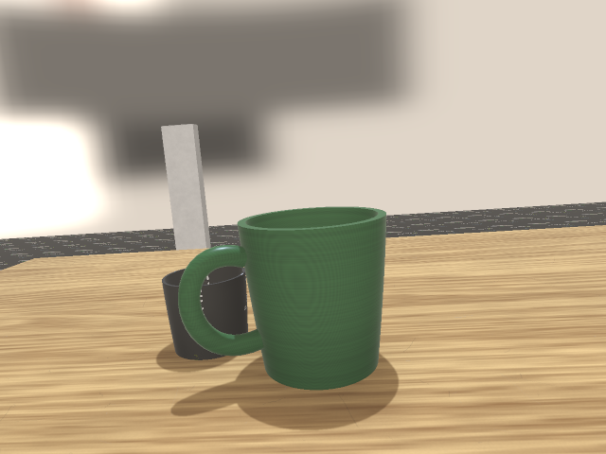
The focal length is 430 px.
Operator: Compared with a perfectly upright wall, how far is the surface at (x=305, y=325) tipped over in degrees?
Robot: roughly 6°
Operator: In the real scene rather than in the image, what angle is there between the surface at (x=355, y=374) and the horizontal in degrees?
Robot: roughly 84°
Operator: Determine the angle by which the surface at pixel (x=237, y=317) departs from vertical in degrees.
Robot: roughly 3°
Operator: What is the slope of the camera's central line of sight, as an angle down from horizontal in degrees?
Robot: roughly 9°
